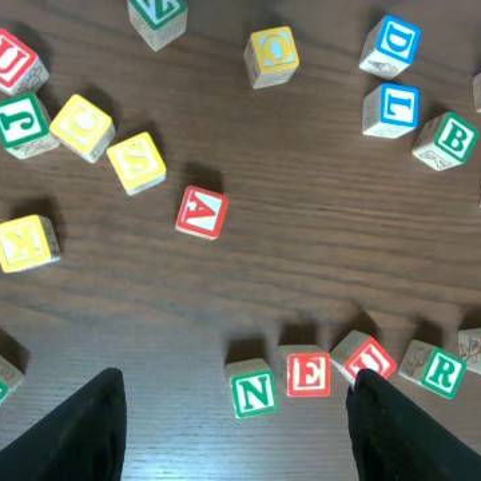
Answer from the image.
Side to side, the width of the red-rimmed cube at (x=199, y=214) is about 3.0 centimeters.
